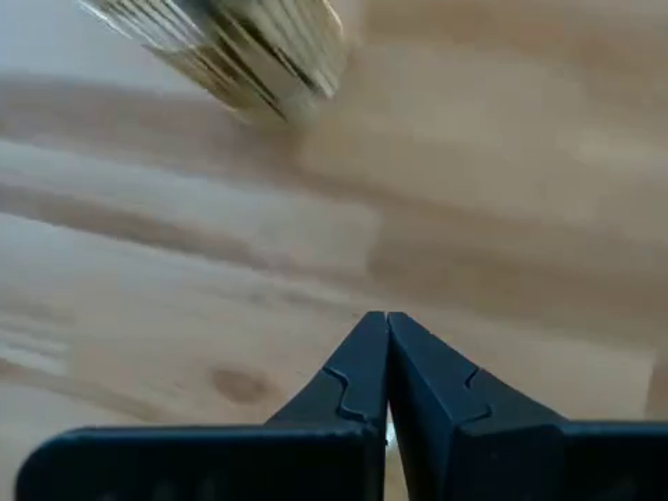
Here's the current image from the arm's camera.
Relative to the camera, the spot at pixel x=549, y=299 sits at a depth of 22.2 cm.
The Euclidean distance from the spot at pixel x=523, y=52 to the spot at pixel x=549, y=299 measures 12.6 cm.
The Euclidean distance from the spot at pixel x=606, y=54 to the spot at pixel x=387, y=267 measures 15.1 cm.
The spot at pixel x=581, y=267 has a depth from the camera of 22.0 cm.
